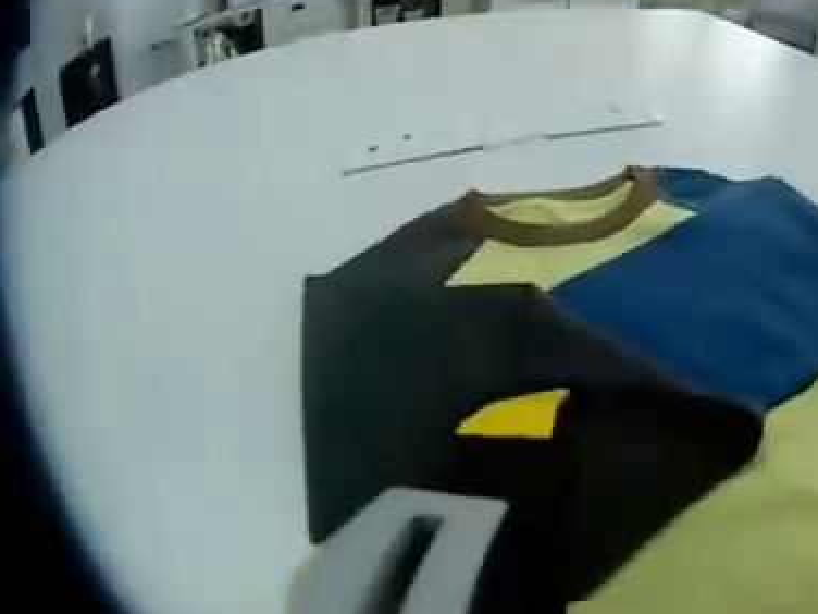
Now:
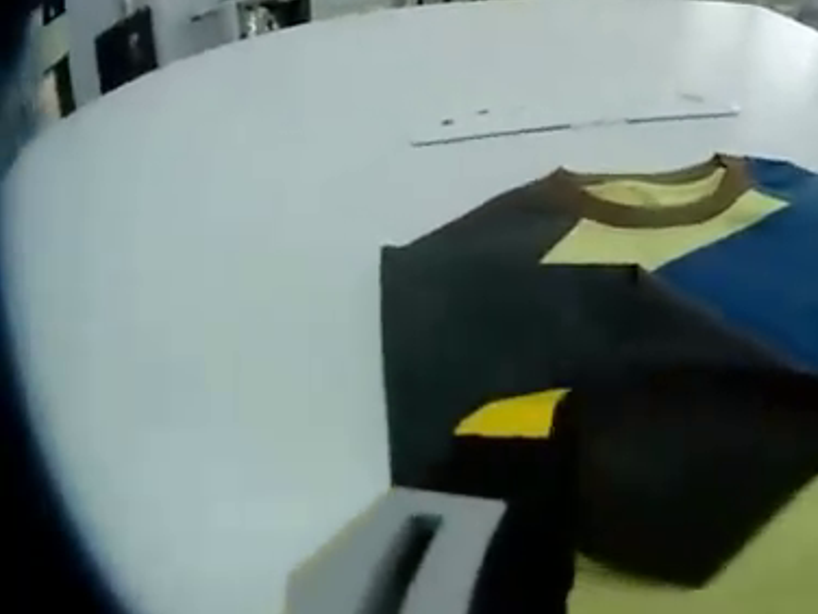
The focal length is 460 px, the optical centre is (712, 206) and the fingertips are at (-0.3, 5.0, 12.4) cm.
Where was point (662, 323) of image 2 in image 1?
[555, 342]
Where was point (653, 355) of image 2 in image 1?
[541, 375]
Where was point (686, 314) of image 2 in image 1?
[579, 332]
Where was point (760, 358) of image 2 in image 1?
[648, 375]
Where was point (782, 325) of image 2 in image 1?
[677, 340]
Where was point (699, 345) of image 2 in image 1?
[589, 363]
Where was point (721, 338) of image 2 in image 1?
[611, 355]
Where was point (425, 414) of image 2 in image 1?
[337, 440]
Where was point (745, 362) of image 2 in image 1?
[634, 379]
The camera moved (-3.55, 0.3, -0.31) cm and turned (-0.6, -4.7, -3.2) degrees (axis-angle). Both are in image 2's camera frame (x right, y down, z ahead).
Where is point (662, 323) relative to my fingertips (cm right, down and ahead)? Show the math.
In image 1: (555, 342)
Lens distortion: too large to triangulate
Depth by eye ≈ 19.9 cm
Right of the camera = (x - centre x) * depth / focal length = (662 - 712) * 19.9 / 460 = -2.2 cm
Down from the camera = (y - centre y) * depth / focal length = (323 - 206) * 19.9 / 460 = 5.1 cm
From the fingertips = (right, down, depth) - fingertips = (-2.2, 5.1, 19.9) - (-0.3, 5.0, 12.4) = (-1.9, 0.1, 7.5) cm
Between the fingers? no
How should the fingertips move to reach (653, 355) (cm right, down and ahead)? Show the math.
In image 1: (541, 375)
Lens distortion: too large to triangulate
Depth by eye ≈ 17.9 cm
Right of the camera ≈ -2.4 cm
Down from the camera ≈ 6.1 cm
From the fingertips = (right, down, depth) - fingertips = (-2.4, 6.1, 17.9) - (-0.3, 5.0, 12.4) = (-2.1, 1.1, 5.5) cm
Between the fingers? no
